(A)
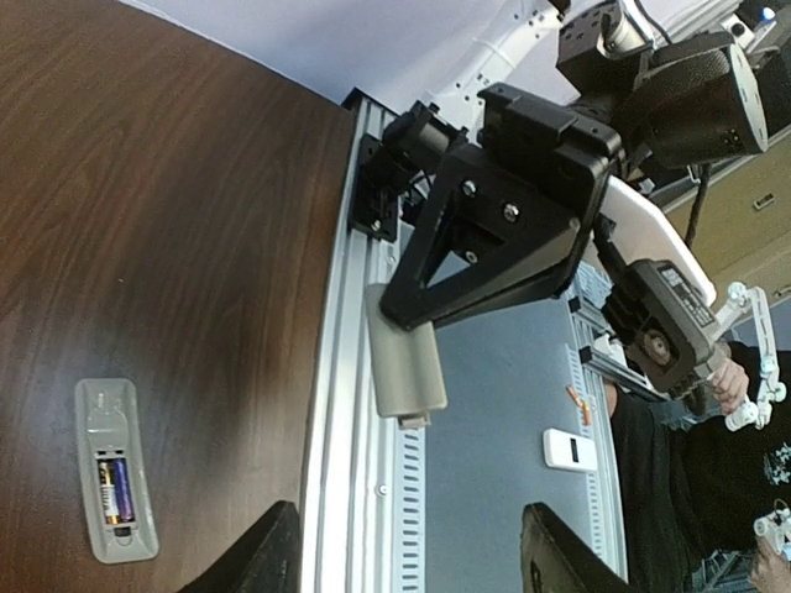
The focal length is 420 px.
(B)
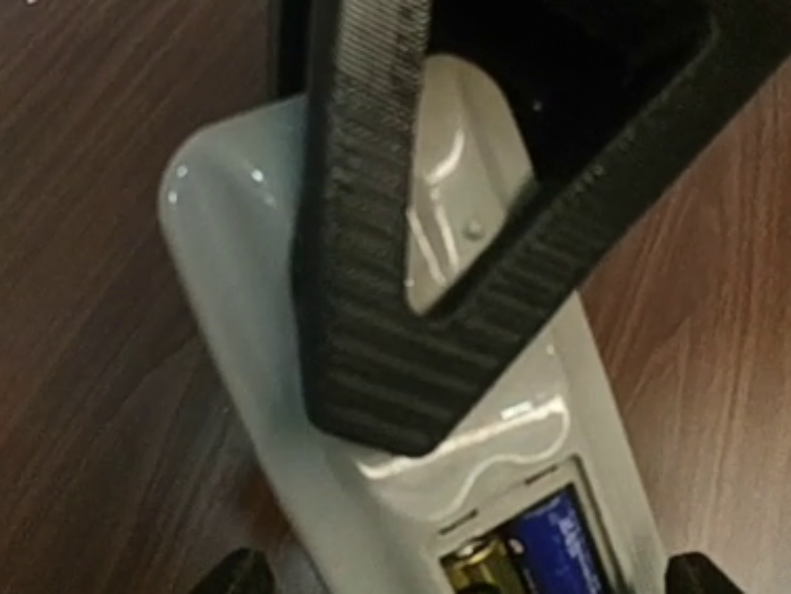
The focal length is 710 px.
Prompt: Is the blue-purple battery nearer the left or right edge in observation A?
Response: left

